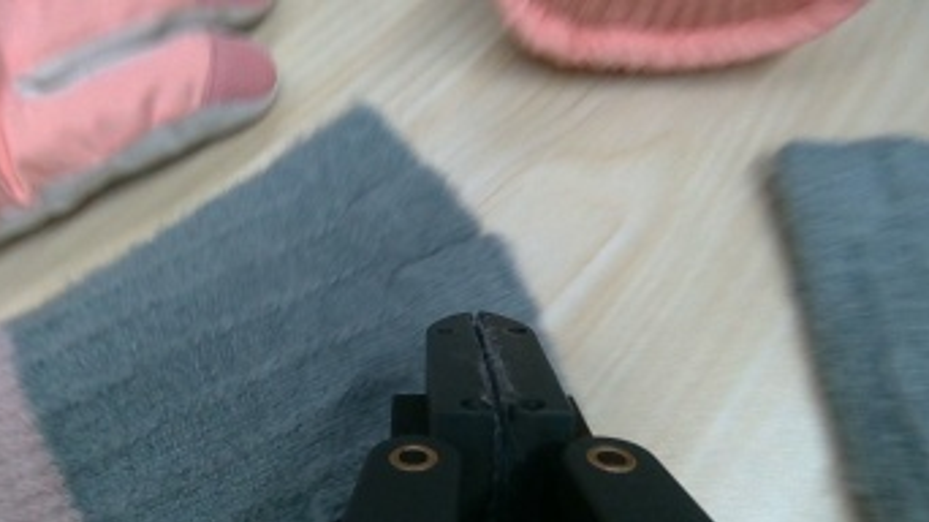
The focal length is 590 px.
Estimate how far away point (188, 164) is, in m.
0.152
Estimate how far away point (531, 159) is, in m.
0.152
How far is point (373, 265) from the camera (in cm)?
13.8
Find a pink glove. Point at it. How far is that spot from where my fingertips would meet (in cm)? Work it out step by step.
Where the fingertips would meet: at (477, 360), depth ≈ 11.2 cm
Pink glove: at (601, 33), depth ≈ 15.0 cm
Ahead = object depth - fingertip depth = 15.0 - 11.2 = 3.8 cm
Right of the fingertips ≈ 3.6 cm
Down from the fingertips ≈ -8.1 cm
Total distance = √(ahead² + right² + down²) = √(3.8² + 3.6² + (-8.1)²) = 9.6 cm
